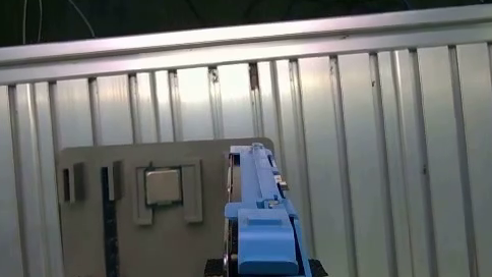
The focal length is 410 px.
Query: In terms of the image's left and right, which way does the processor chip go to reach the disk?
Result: right
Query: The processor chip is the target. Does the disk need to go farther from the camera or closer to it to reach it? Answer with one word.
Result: farther
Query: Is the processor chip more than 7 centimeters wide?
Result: No.
